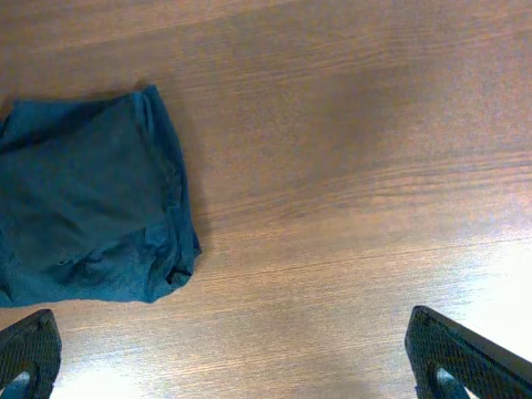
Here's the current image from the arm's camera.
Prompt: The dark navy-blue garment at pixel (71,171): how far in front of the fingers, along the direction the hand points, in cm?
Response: 30.7cm.

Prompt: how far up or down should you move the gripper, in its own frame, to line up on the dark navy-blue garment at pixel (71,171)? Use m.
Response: 0.077m down.

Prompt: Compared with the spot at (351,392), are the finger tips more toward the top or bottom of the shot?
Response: Top.

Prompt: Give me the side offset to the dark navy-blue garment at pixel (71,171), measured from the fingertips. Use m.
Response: 0.186m left.

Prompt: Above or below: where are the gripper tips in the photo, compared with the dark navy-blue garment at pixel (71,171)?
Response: Below.

